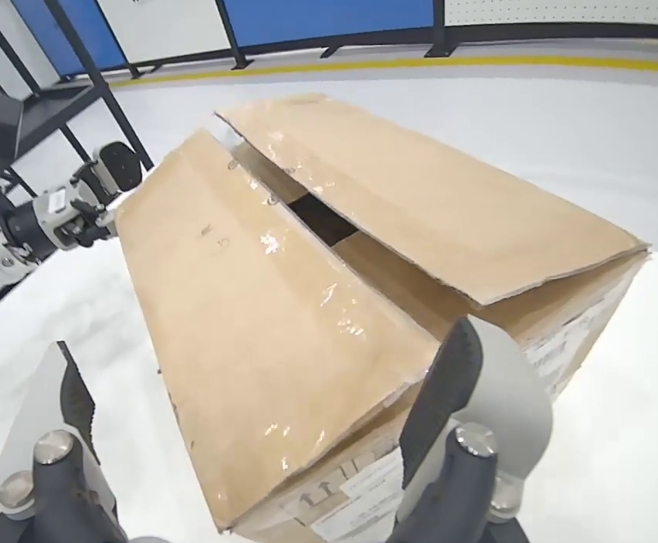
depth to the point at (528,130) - 160.2 centimeters
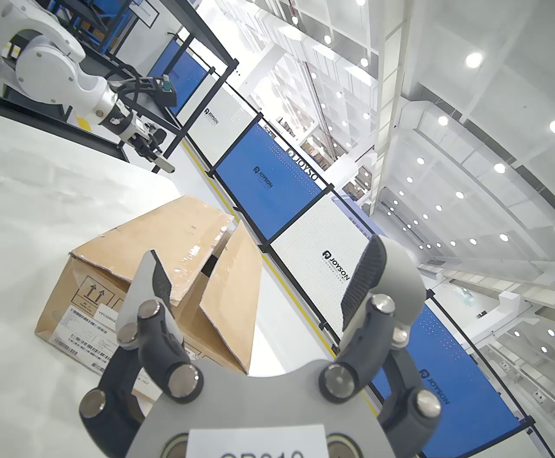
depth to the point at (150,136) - 42.5 centimeters
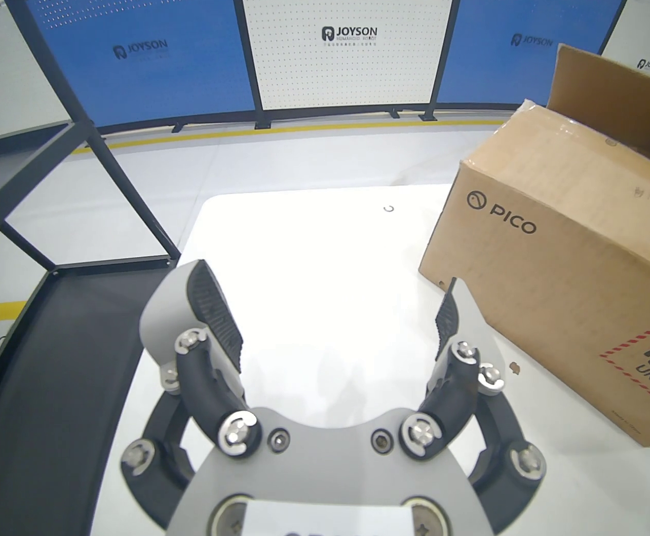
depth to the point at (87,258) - 120.0 centimeters
